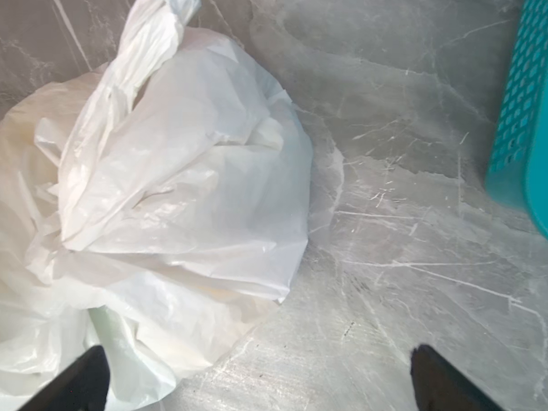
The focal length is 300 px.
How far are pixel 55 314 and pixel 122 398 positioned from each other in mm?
81

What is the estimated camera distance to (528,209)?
0.521 feet

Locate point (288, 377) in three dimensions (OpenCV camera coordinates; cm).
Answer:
(1.1, 13.6, 26.8)

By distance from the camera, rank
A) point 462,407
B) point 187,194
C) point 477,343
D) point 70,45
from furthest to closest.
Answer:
point 70,45
point 477,343
point 187,194
point 462,407

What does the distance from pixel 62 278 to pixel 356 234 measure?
0.699ft

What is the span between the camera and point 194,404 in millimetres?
273

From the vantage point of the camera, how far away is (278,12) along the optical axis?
28.3 centimetres

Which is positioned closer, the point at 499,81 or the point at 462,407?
the point at 462,407

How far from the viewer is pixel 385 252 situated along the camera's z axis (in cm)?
26.6

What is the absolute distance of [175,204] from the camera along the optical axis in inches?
6.08

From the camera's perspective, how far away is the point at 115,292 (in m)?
0.157

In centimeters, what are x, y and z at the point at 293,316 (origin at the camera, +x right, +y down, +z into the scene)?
(1.6, 8.9, 26.9)

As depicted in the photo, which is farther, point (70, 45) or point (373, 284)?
point (70, 45)

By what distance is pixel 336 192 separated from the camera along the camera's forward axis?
0.889 feet

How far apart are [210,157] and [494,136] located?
0.799ft

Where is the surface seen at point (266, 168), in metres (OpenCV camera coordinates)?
(-0.005, -0.021, 0.185)

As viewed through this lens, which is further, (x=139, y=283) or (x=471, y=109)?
(x=471, y=109)

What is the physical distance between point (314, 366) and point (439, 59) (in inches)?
10.65

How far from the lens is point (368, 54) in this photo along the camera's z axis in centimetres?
27.4

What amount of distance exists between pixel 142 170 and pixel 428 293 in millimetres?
239

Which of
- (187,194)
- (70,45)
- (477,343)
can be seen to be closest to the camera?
(187,194)

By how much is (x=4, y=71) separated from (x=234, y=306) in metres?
0.339

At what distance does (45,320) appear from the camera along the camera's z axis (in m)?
0.173
